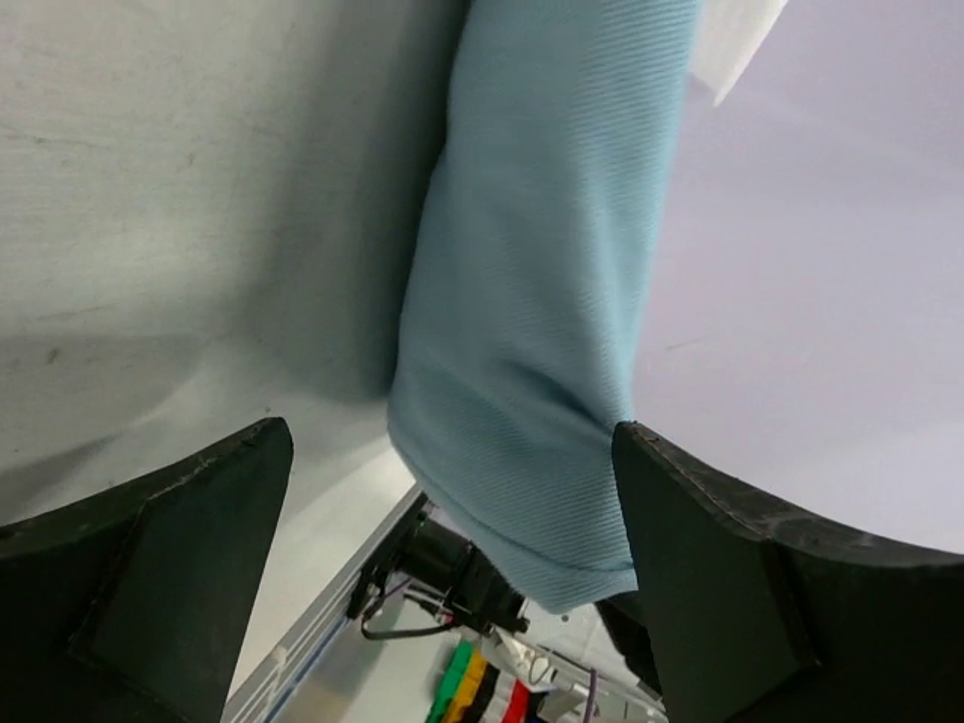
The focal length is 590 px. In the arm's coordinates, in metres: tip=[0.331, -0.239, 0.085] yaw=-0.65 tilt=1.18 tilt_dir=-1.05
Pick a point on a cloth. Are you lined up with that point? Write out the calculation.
Cloth: at (509, 398)
Spot straight below the gripper: (229, 334)
Gap right in the picture ≈ 0.021 m
Gap up in the picture ≈ -0.021 m
Picture right, in the arm's axes = (cos(yaw), sin(yaw)) = (cos(-0.65), sin(-0.65)) = (0.796, -0.605)
Picture up, in the arm's axes = (-sin(yaw), cos(yaw)) = (0.605, 0.796)
Move = gap right × picture right + gap up × picture up = 0.021 × (0.796, -0.605) + (-0.021) × (0.605, 0.796) = (0.004, -0.029) m
Goal = tip + move = (0.331, -0.239) + (0.004, -0.029) = (0.335, -0.268) m
Length of the move = √(0.004² + (-0.029)²) = 0.029 m
Lined up (within 0.02 m)? 0.029 ≥ 0.02, so no
